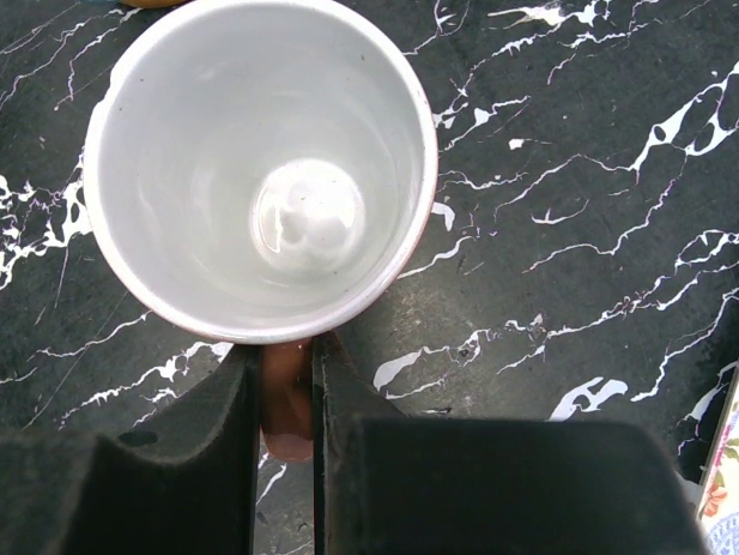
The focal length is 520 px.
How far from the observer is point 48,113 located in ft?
0.83

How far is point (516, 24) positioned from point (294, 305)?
200 millimetres

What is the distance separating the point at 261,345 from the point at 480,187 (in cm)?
16.1

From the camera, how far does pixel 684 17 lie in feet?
0.85

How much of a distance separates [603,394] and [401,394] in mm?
91

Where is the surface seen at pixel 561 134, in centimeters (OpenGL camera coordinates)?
(9.0, 6.7, -25.5)

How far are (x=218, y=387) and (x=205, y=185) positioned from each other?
69 millimetres

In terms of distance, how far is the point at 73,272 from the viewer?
0.811 feet

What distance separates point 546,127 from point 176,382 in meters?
0.22

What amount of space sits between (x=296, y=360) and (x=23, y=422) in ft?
0.65

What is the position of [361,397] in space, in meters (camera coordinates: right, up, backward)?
(-0.002, -0.022, -0.094)

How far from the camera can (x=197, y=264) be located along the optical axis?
5.27 inches

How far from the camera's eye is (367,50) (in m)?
0.12

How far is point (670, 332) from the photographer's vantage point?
0.820 ft

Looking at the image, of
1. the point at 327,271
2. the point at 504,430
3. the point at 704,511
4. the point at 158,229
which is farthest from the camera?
the point at 704,511

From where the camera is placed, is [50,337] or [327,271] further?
[50,337]

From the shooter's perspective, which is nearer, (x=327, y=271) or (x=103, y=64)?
(x=327, y=271)

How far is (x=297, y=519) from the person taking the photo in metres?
0.24

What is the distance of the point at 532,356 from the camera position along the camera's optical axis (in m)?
0.25

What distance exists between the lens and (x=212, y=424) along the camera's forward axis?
77 mm

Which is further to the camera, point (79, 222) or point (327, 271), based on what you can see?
point (79, 222)

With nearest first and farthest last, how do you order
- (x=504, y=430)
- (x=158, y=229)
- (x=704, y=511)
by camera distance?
(x=504, y=430) → (x=158, y=229) → (x=704, y=511)

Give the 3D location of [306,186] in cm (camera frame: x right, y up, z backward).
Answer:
(-2.0, 2.8, -15.7)
